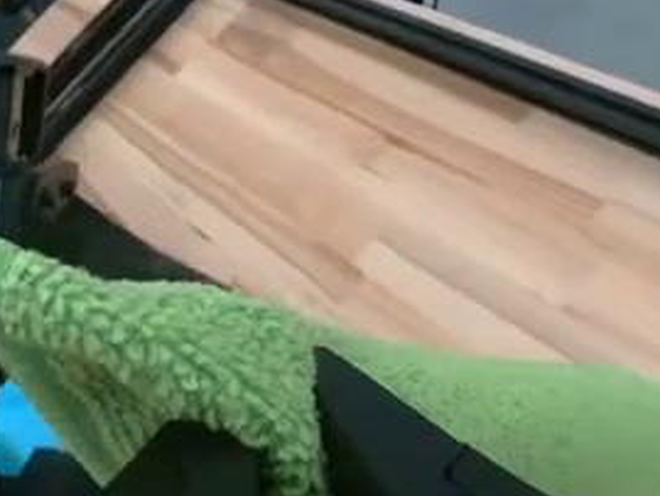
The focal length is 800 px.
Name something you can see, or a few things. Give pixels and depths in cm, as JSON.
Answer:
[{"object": "green towel", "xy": [258, 396], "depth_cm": 8.7}]

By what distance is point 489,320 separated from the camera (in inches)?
18.99

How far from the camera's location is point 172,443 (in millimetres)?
74

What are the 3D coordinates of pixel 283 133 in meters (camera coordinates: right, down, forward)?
(-0.038, -0.088, 0.616)

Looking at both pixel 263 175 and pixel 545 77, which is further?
pixel 263 175

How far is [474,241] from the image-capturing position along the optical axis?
1.681 ft

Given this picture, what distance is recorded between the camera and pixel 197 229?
1.969 ft

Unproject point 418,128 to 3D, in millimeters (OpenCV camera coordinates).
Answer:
(59, -83, 571)

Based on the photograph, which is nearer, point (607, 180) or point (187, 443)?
point (187, 443)

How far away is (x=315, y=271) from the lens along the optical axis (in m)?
0.542

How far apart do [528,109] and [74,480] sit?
41.3 cm

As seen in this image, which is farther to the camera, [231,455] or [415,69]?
[415,69]

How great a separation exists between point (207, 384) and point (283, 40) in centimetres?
61.3

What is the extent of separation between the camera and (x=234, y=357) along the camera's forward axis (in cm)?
9.2

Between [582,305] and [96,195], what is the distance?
0.399 meters

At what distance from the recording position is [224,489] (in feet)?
0.218

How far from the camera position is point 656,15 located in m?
1.562

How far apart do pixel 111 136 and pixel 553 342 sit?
420 mm
